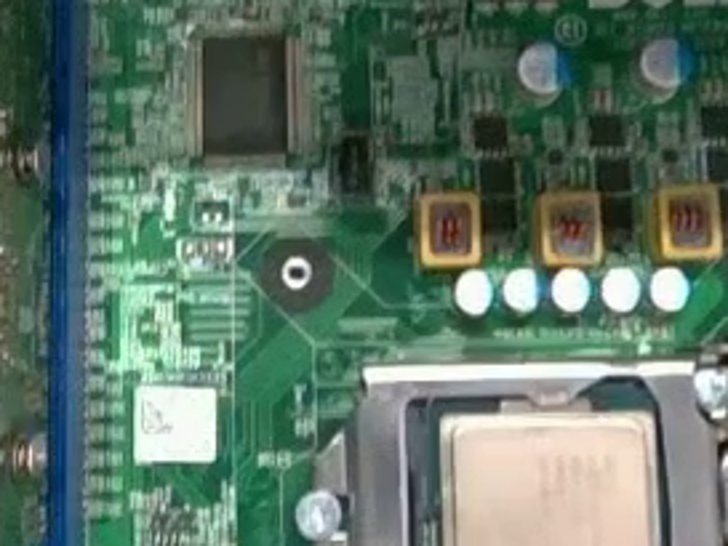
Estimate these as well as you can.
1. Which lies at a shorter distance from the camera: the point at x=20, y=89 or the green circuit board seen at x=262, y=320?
point at x=20, y=89
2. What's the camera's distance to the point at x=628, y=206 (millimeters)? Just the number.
169
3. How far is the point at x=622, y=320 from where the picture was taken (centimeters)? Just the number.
16.7
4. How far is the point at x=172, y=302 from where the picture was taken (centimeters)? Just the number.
16.9
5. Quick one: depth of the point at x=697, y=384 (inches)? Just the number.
6.6
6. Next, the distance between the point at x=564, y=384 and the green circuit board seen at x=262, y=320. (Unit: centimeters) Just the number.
4.8
